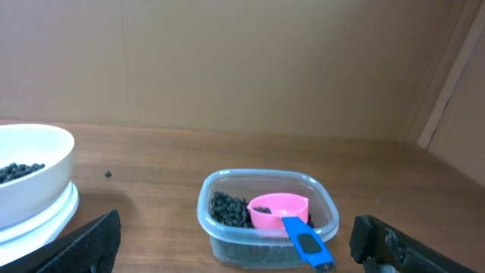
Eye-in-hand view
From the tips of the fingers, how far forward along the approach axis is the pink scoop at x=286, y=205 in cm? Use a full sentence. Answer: Along where the gripper points, the separation between its tips and the pink scoop at x=286, y=205 is 19.4 cm.
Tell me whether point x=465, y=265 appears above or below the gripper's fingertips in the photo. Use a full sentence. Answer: In the photo, point x=465, y=265 is below the gripper's fingertips.
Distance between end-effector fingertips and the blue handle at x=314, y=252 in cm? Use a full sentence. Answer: Distance from the claw tips to the blue handle at x=314, y=252 is estimated at 13.6 cm.
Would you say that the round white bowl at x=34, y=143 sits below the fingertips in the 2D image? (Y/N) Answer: N.
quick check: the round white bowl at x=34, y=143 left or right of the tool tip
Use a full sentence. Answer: To center on the round white bowl at x=34, y=143, the arm must translate left.
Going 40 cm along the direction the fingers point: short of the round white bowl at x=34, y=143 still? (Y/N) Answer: N
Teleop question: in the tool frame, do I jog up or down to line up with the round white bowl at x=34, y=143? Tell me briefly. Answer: Shift down.
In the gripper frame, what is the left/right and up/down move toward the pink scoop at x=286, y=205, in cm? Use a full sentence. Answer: The gripper should go 6.2 cm to the right and 15.3 cm down.
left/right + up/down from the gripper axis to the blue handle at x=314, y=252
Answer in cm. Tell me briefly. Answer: Go 6.0 cm to the right and 9.9 cm down.
